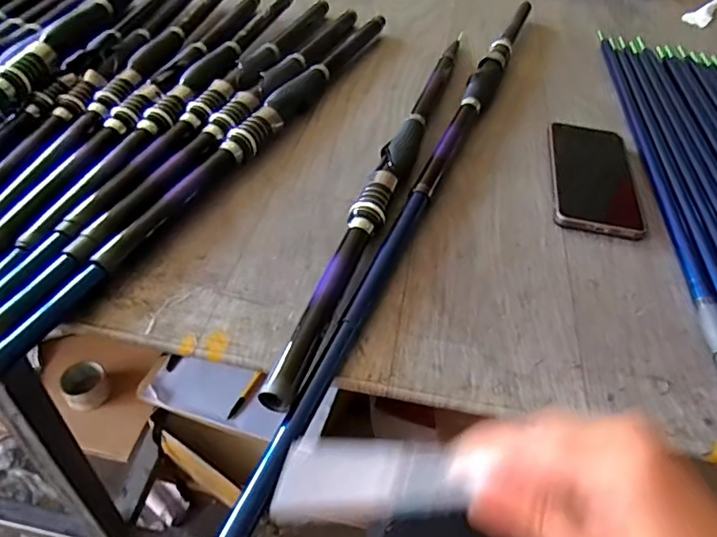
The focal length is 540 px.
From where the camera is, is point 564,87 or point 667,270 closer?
point 667,270

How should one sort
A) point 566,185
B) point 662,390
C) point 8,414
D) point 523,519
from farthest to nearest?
point 8,414 → point 566,185 → point 662,390 → point 523,519

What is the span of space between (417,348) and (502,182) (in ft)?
0.713

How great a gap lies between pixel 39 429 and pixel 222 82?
419mm

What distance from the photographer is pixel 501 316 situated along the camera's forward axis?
381 mm

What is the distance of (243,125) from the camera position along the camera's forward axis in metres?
0.490

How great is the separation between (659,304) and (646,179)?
167mm

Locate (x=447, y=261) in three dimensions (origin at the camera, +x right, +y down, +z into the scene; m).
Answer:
(0.069, -0.005, 0.420)

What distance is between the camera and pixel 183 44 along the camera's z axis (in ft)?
2.032

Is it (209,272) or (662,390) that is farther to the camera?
(209,272)

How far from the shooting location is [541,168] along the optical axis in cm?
52.0

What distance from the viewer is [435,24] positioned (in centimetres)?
76.0

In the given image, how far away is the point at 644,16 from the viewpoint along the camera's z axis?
0.868 m

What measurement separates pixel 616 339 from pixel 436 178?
19.7 cm

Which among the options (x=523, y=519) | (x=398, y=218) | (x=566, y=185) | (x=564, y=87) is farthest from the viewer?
(x=564, y=87)

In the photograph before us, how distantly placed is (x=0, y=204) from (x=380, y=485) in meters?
0.362

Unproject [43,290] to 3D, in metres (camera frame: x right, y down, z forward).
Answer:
(-0.204, 0.014, 0.352)

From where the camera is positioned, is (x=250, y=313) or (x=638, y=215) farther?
(x=638, y=215)

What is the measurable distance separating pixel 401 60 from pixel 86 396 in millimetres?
833

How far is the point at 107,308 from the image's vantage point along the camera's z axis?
362mm

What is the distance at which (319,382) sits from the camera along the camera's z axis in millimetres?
322

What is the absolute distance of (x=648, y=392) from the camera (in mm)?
343

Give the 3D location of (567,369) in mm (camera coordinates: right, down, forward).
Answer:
(138, 66, 353)
